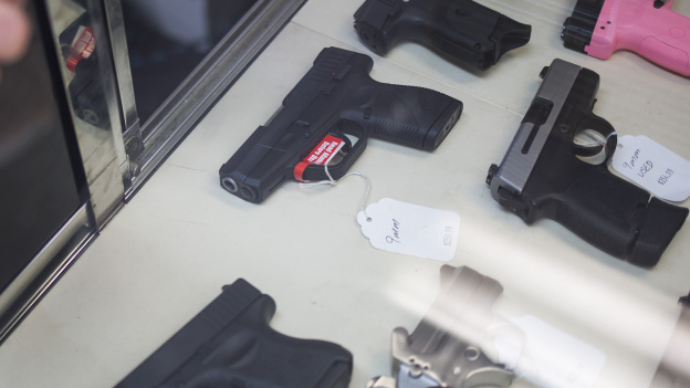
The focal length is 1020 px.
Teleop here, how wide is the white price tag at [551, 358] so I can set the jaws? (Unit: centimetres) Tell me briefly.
That'd be about 3.3 cm.
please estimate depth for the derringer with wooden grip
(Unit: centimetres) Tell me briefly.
It's 54.5 cm away.
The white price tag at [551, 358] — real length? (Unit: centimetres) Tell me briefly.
6.1 cm.
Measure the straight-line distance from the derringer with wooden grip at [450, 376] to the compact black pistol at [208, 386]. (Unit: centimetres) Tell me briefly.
Just about 13.0 cm.
